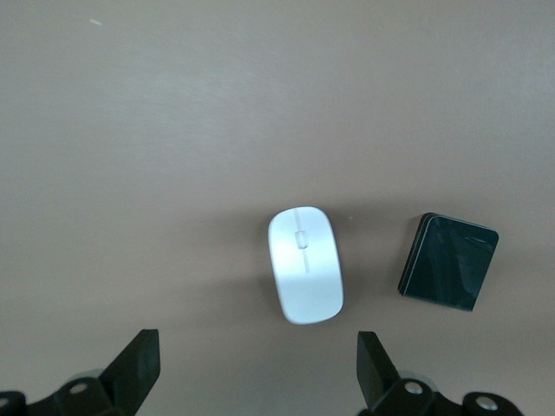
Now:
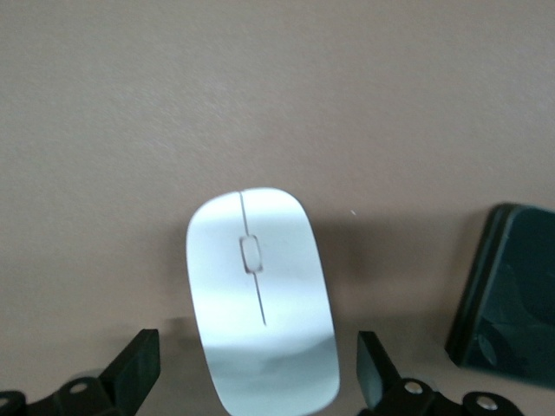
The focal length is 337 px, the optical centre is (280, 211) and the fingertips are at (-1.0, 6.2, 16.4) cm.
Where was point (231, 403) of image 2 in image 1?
[289, 307]
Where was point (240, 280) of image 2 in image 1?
[296, 251]
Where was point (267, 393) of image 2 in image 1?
[308, 301]
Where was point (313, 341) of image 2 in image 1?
[331, 277]
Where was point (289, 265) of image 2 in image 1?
[320, 245]
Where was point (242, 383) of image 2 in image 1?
[297, 295]
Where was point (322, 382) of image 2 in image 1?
[335, 296]
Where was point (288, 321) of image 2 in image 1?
[319, 269]
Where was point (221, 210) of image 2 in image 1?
[286, 218]
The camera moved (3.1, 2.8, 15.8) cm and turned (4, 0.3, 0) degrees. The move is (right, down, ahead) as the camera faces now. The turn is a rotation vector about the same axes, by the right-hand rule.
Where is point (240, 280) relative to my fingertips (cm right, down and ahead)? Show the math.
Match in image 1: (296, 251)
Lens distortion: small
With the camera's turn undone = (296, 251) rotated by (-4, -0.3, 0) degrees = (294, 275)
Parallax in x = 294 - 240 = 54 px
Pixels from centre = 294 - 280 = 14 px
Depth = (focal length * move right - pixels from centre * move ahead) / parallax = (337 * 3.1 - 14 * 15.8) / 54 = (1044.7 - 221.2) / 54 = 823.5 / 54 = 15.2 cm
Right of the camera = (x - centre x) * depth / focal length = (240 - 280) * 15.2 / 337 = -1.8 cm
Down from the camera = (y - centre y) * depth / focal length = (280 - 211) * 15.2 / 337 = 3.1 cm
From the fingertips = (right, down, depth) - fingertips = (-1.8, 3.1, 15.2) - (-1.0, 6.2, 16.4) = (-0.8, -3.1, -1.2) cm
If I closed now, would that point be between the fingertips? no
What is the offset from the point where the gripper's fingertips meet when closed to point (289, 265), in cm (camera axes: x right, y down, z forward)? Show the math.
Match in image 1: (320, 245)
Lens distortion: small
With the camera's turn undone = (320, 245) rotated by (-4, -0.3, 0) degrees = (319, 269)
Parallax in x = 319 - 289 = 30 px
Pixels from centre = 319 - 280 = 39 px
Depth = (focal length * move right - pixels from centre * move ahead) / parallax = (337 * 3.1 - 39 * 15.8) / 30 = (1044.7 - 616.2) / 30 = 428.5 / 30 = 14.3 cm
Right of the camera = (x - centre x) * depth / focal length = (289 - 280) * 14.3 / 337 = 0.4 cm
Down from the camera = (y - centre y) * depth / focal length = (265 - 211) * 14.3 / 337 = 2.3 cm
From the fingertips = (right, down, depth) - fingertips = (0.4, 2.3, 14.3) - (-1.0, 6.2, 16.4) = (1.4, -3.9, -2.1) cm
If I closed now, would that point be between the fingertips? no
